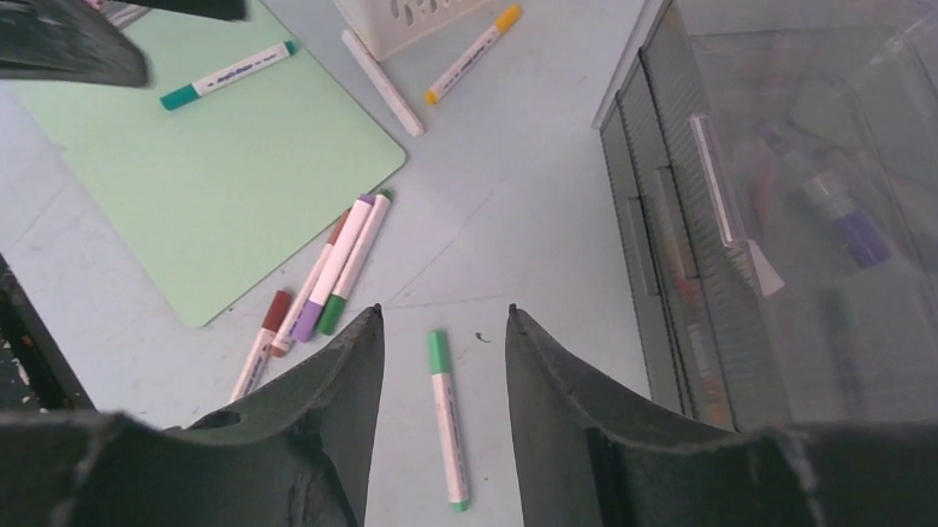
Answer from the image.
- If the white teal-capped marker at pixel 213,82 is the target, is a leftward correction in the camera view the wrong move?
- No
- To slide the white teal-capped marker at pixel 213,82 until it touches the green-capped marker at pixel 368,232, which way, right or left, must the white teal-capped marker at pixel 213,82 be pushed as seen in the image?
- Right
